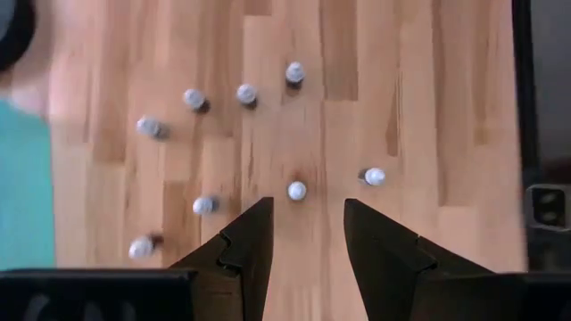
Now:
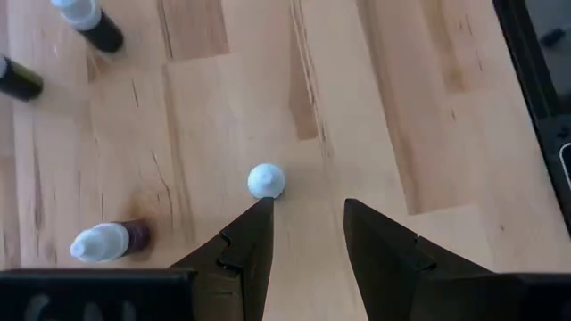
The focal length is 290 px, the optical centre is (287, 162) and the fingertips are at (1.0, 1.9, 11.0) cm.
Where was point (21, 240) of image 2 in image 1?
[242, 181]
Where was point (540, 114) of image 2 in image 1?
[525, 165]
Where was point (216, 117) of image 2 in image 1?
[345, 135]
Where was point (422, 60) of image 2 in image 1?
[464, 122]
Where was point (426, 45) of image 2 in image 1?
[469, 113]
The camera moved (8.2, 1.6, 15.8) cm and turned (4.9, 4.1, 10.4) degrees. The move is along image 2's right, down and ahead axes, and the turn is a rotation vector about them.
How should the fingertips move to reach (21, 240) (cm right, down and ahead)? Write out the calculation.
Same point in image 1: (242, 181)
Lens distortion: small
Without the rotation = (242, 181) rotated by (-4.9, -4.1, -10.4) degrees = (227, 216)
Shift in x = 227 - 21 = 206 px
Pixels from centre = 227 - 287 = -60 px
Depth = (focal length * move right - pixels from centre * move ahead) / shift = (290 * 8.2 - (-60) * 15.8) / 206 = (2378 - (-948)) / 206 = 3326 / 206 = 16.1 cm
Right of the camera: about -15.0 cm
Down from the camera: about 4.4 cm
Offset = (right, down, depth) - fingertips = (-15.0, 4.4, 16.1) - (1.0, 1.9, 11.0) = (-16.0, 2.5, 5.1) cm
If I closed now, would that point be between the fingertips? no
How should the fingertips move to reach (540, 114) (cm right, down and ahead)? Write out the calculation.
Same point in image 1: (525, 165)
Lens distortion: small
Without the rotation = (525, 165) rotated by (-4.9, -4.1, -10.4) degrees = (491, 150)
Shift in x = 491 - 540 = -49 px
Pixels from centre = 491 - 287 = 204 px
Depth = (focal length * move right - pixels from centre * move ahead) / shift = (290 * 8.2 - 204 * 15.8) / (-49) = (2378 - 3223.2) / (-49) = -845.2 / (-49) = 17.2 cm
Right of the camera: about 15.2 cm
Down from the camera: about -2.9 cm
Offset = (right, down, depth) - fingertips = (15.2, -2.9, 17.2) - (1.0, 1.9, 11.0) = (14.2, -4.8, 6.2) cm
If I closed now, would that point be between the fingertips? no
